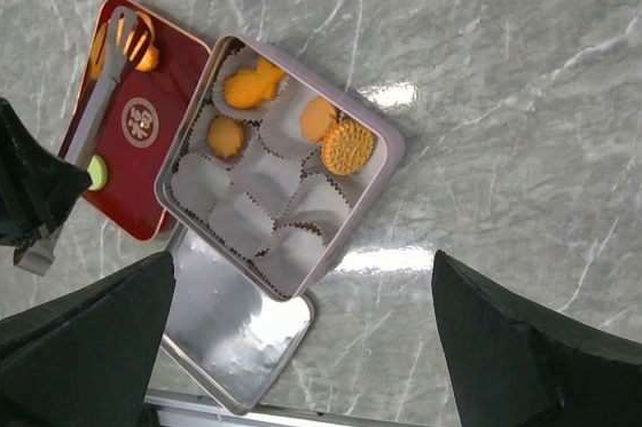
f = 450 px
which direction does the orange fish cookie @ (x=250, y=87) need to be dragged to reach the red tray @ (x=148, y=107), right or left?
Left
which way do i move the gripper sideways to get away from the round orange cookie @ (x=224, y=131)?
Right
If we drive the gripper forward 110mm, do the fingertips stop short of the point where they'd be even with the round orange cookie @ (x=224, y=131)? (Y/N)
Y
